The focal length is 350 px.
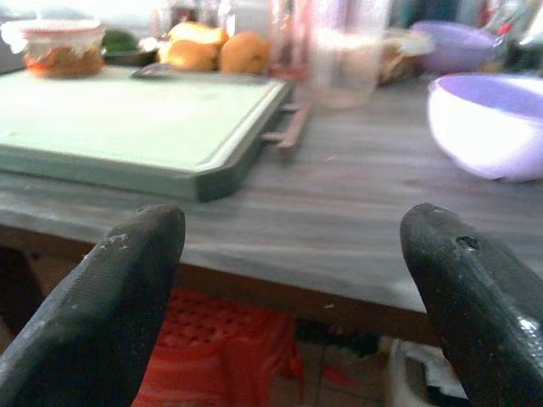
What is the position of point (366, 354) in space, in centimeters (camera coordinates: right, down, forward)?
(24.2, 40.0, 91.1)

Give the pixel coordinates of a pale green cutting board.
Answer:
(136, 114)

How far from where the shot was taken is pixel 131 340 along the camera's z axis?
6.6 cm

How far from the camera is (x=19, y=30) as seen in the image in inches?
16.07

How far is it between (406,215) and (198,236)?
148mm

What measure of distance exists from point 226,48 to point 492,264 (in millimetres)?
507

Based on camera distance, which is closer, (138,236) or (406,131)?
(138,236)

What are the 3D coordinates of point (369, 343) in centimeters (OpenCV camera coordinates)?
(25.8, 38.1, 93.6)

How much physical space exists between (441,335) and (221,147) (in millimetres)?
222

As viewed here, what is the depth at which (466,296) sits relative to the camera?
0.067 m

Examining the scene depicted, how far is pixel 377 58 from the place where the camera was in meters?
0.423

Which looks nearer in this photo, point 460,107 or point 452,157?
point 460,107

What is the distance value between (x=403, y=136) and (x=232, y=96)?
0.634ft

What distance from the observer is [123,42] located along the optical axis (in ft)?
1.874

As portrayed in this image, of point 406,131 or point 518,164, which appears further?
point 406,131

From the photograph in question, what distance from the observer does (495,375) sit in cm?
6.1

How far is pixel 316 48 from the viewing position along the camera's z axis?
41.3 centimetres

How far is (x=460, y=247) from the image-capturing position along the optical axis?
72 millimetres
